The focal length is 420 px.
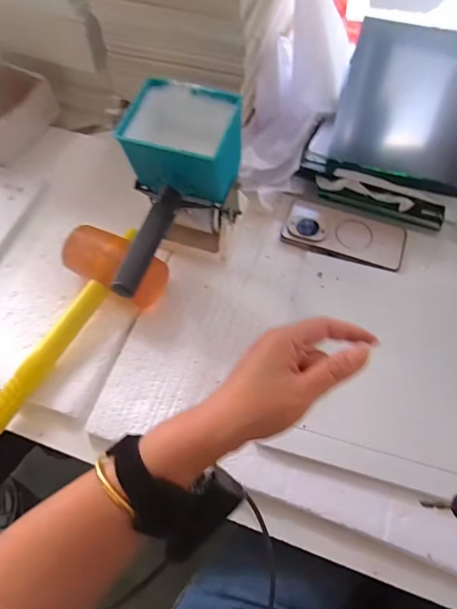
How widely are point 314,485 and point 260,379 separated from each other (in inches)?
8.37

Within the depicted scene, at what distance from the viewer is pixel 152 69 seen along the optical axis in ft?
1.987

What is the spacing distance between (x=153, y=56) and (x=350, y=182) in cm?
32.6

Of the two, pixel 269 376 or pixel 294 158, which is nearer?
pixel 269 376

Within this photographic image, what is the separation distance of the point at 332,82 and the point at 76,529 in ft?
2.077

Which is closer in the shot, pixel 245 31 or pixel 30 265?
pixel 245 31

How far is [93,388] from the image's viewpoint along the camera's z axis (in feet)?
1.622

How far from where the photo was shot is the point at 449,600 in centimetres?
37.7

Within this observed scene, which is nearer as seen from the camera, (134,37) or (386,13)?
(134,37)

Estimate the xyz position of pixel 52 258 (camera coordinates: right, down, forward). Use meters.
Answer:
(-0.236, -0.062, 0.581)

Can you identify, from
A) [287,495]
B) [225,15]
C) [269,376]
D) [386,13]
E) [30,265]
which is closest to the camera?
[269,376]

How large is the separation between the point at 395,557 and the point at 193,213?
447 mm

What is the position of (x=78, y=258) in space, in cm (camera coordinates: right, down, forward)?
(-17.6, -5.4, 50.4)

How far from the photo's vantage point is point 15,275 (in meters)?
0.570

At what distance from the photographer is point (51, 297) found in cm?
54.9

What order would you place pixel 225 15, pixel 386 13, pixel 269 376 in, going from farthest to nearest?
pixel 386 13
pixel 225 15
pixel 269 376

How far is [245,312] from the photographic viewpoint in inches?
20.92

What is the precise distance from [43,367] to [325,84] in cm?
54.0

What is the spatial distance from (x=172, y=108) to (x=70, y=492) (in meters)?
0.418

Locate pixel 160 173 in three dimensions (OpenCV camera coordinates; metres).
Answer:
(-0.072, -0.140, 0.455)

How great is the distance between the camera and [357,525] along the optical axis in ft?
1.354

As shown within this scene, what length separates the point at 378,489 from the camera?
1.394 ft

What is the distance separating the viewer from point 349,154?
1684 millimetres
